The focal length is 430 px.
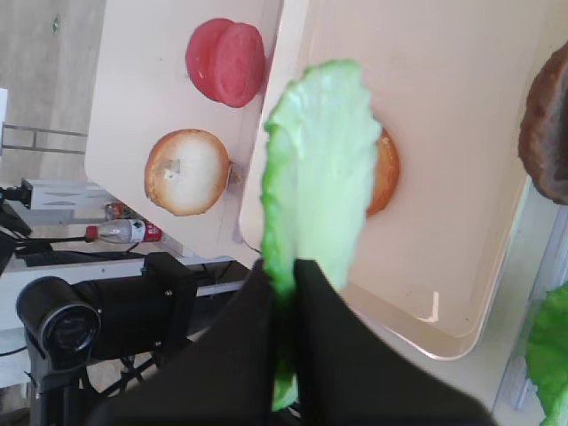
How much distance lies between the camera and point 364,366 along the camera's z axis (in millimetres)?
68

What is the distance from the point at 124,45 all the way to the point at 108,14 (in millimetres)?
84

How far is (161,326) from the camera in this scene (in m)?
0.566

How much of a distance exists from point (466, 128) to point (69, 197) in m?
1.337

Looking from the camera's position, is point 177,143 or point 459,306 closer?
point 459,306

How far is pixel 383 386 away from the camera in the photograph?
61 mm

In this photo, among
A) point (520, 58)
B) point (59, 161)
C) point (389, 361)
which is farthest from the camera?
point (59, 161)

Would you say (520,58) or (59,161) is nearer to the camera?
(520,58)

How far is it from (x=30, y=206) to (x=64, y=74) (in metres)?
2.246

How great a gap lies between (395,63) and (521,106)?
0.104 metres

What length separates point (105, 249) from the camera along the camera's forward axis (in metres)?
1.316

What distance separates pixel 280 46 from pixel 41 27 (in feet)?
11.576

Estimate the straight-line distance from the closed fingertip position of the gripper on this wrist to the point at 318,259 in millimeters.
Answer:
25

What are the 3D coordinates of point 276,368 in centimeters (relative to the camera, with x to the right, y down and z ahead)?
(-0.3, 4.3, 11.0)

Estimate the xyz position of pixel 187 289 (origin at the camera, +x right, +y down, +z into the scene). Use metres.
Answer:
(-0.129, 0.118, 0.567)

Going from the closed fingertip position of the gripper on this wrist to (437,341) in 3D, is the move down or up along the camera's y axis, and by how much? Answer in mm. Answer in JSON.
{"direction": "down", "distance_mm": 77}

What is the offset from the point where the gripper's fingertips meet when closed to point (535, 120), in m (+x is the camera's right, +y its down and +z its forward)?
(0.115, -0.061, 0.078)

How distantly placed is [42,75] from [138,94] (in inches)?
123.37

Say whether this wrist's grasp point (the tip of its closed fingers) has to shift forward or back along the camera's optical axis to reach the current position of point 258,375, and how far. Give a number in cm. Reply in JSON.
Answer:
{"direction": "back", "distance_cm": 5.7}

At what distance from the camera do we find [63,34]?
3.115m

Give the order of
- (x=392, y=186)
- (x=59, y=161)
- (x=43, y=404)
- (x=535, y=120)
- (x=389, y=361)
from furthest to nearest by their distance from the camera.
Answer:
(x=59, y=161) → (x=43, y=404) → (x=392, y=186) → (x=535, y=120) → (x=389, y=361)

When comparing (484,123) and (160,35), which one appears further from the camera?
(160,35)

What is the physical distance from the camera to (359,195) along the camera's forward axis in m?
0.159

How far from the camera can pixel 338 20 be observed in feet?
1.279

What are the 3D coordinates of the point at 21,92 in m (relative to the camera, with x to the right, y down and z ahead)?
(-1.989, -0.801, 3.284)

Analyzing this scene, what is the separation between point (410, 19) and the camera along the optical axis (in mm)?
341

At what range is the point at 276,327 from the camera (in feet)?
0.352
